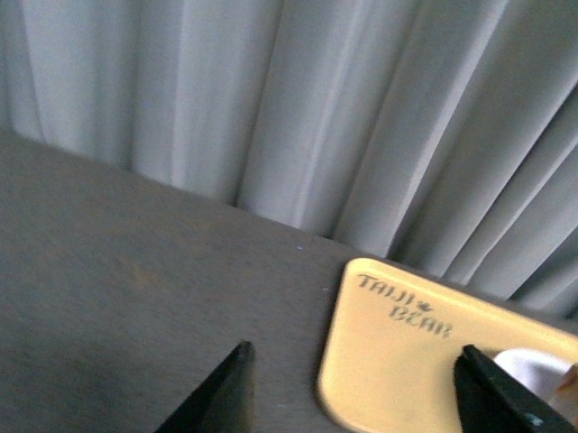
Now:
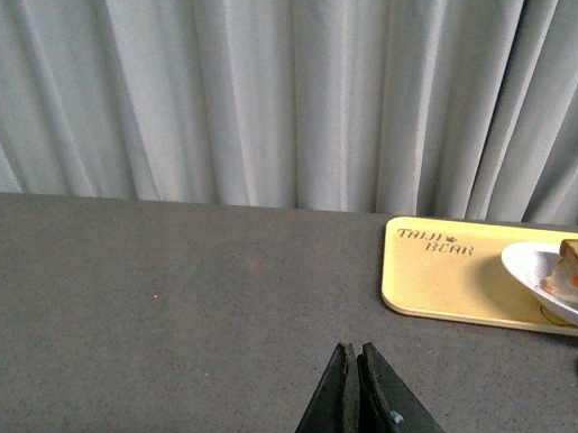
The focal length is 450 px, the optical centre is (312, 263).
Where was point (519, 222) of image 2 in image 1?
[507, 300]
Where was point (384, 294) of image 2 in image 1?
[321, 383]
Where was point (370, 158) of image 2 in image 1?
[348, 170]
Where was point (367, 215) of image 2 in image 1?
[323, 242]
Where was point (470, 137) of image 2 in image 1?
[485, 181]
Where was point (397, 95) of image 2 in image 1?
[409, 97]
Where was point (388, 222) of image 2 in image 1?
[351, 261]
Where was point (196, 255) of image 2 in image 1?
[62, 244]
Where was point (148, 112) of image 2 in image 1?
[44, 9]
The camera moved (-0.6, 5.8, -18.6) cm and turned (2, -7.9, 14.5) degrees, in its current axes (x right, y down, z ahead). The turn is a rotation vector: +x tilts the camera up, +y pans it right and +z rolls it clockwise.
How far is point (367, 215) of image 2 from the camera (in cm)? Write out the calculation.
Same point in image 1: (323, 242)
Lens distortion: small
Corrected for the turn = (323, 242) rotated by (-2, 7.9, -14.5) degrees = (381, 247)
Parallax in y = 247 - 215 = 32 px
Pixels from centre = 247 - 263 = -16 px
Depth = (focal length × move down - pixels from centre × move ahead) / parallax = (450 × 5.8 - (-16) × (-18.6)) / 32 = (2610 - 297.6) / 32 = 2312.4 / 32 = 72.3 cm
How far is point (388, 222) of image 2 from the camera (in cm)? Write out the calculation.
Same point in image 1: (351, 261)
Lens distortion: small
Corrected for the turn = (351, 261) rotated by (-2, 7.9, -14.5) degrees = (414, 259)
Parallax in y = 259 - 222 = 37 px
Pixels from centre = 259 - 263 = -4 px
Depth = (focal length × move down - pixels from centre × move ahead) / parallax = (450 × 5.8 - (-4) × (-18.6)) / 37 = (2610 - 74.4) / 37 = 2535.6 / 37 = 68.5 cm
